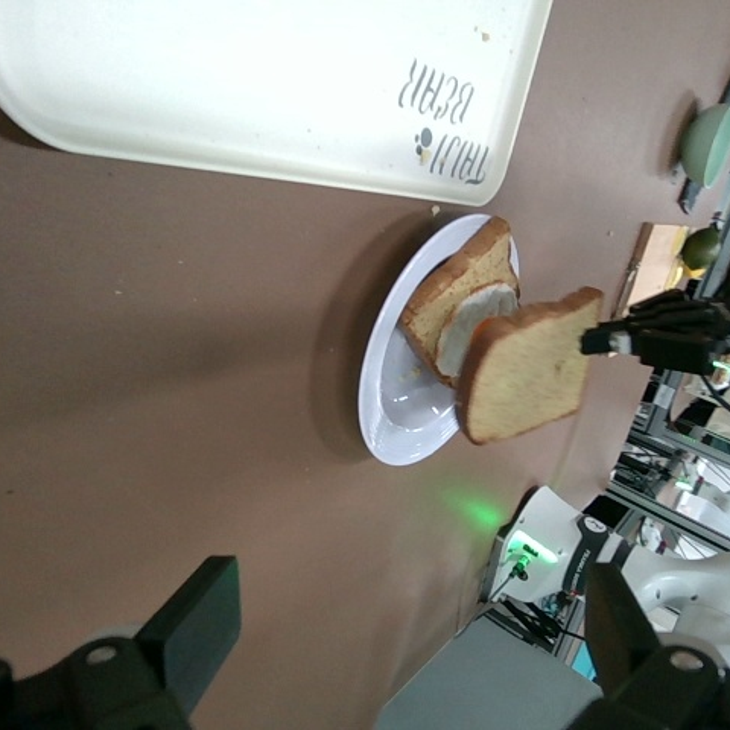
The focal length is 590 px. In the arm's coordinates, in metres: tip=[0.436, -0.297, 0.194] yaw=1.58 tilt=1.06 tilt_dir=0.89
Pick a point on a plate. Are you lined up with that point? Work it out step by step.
Plate: at (391, 409)
Where the gripper would land, going straight down: (53, 351)
Error right in the image ≈ 0.189 m
Error up in the image ≈ -0.168 m
Image right, in the arm's axes = (cos(yaw), sin(yaw)) = (cos(1.58), sin(1.58)) = (-0.009, 1.000)
Image up, in the arm's axes = (-sin(yaw), cos(yaw)) = (-1.000, -0.009)
Move = error right × image right + error up × image up = 0.189 × (-0.009, 1.000) + (-0.168) × (-1.000, -0.009) = (0.166, 0.191) m
New position = tip + move = (0.436, -0.297) + (0.166, 0.191) = (0.602, -0.106) m
Distance to move = √(0.166² + 0.191²) = 0.253 m
Lined up (within 0.02 m)? 0.253 ≥ 0.02, so no
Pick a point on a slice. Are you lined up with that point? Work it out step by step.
Slice: at (525, 365)
Where the gripper would land, going straight down: (53, 351)
Error right in the image ≈ 0.283 m
Error up in the image ≈ -0.153 m
Image right, in the arm's axes = (cos(yaw), sin(yaw)) = (cos(1.58), sin(1.58)) = (-0.009, 1.000)
Image up, in the arm's axes = (-sin(yaw), cos(yaw)) = (-1.000, -0.009)
Move = error right × image right + error up × image up = 0.283 × (-0.009, 1.000) + (-0.153) × (-1.000, -0.009) = (0.150, 0.284) m
New position = tip + move = (0.436, -0.297) + (0.150, 0.284) = (0.586, -0.013) m
Distance to move = √(0.150² + 0.284²) = 0.321 m
Lined up (within 0.02 m)? 0.321 ≥ 0.02, so no
